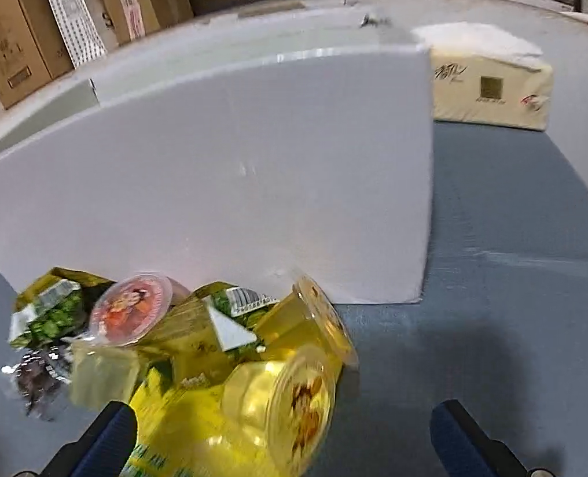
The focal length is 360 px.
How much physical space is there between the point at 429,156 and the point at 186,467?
0.463 ft

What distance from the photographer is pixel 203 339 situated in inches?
4.93

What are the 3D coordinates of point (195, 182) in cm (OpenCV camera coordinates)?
(-3.8, -2.3, 13.4)

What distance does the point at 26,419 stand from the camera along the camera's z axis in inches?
5.76

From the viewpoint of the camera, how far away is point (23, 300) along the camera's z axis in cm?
15.8

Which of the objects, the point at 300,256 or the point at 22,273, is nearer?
the point at 300,256

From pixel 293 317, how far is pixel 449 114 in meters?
0.29

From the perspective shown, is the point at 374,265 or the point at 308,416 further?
the point at 374,265

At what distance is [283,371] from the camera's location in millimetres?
106

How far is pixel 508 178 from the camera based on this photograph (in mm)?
238

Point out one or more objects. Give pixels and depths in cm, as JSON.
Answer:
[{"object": "red-lidded cup", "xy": [133, 308], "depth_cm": 15.8}, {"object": "tissue pack", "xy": [489, 88], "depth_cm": 28.4}, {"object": "open white box", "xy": [217, 181], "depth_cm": 13.2}]

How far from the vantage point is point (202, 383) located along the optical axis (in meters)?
0.13

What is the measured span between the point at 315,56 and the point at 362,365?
123 millimetres

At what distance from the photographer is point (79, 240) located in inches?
6.44

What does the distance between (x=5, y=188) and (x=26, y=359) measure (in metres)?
0.10

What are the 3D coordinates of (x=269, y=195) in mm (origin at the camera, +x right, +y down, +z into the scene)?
(-9, -16, 134)

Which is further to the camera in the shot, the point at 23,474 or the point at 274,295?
the point at 274,295

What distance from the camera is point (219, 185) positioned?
0.439 ft
